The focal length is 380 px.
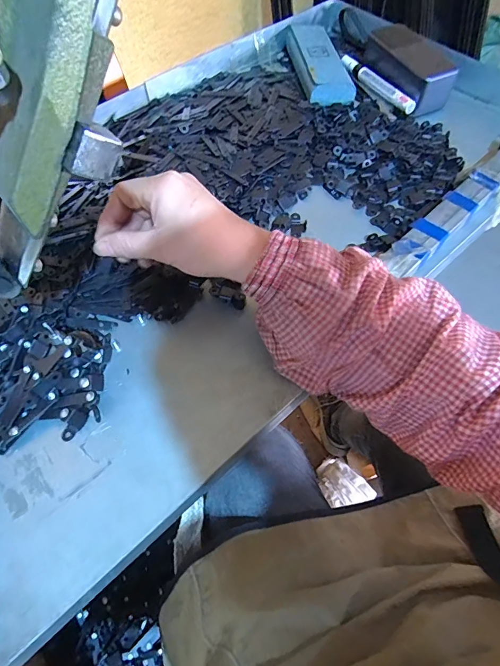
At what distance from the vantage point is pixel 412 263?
360mm

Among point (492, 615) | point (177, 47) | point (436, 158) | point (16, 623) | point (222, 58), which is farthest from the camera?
point (177, 47)

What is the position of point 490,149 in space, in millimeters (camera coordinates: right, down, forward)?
(292, -223, 466)

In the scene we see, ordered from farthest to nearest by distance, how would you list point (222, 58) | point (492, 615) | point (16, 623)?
point (222, 58) > point (492, 615) > point (16, 623)

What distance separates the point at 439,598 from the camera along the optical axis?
0.394m

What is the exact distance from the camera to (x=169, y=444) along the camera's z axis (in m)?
0.299

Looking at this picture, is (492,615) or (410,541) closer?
(492,615)

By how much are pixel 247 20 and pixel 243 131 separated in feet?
3.675

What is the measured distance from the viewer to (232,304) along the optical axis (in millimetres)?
355

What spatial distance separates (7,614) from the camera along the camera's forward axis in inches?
9.74

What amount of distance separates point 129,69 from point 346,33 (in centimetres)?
86.5

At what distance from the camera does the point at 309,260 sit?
273 mm

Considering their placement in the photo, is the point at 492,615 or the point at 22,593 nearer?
the point at 22,593

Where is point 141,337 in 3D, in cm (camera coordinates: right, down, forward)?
(-9.7, 0.4, 34.6)

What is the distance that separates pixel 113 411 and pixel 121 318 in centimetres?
8.9

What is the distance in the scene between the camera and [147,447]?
298 mm

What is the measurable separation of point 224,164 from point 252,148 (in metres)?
0.047

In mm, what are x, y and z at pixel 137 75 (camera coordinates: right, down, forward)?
(-350, -802, 1198)

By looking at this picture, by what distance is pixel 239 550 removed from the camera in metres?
0.403

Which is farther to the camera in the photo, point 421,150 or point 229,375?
point 421,150

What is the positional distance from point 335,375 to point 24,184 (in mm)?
225

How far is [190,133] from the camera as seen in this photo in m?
0.454

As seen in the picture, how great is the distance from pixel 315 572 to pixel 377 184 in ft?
1.408
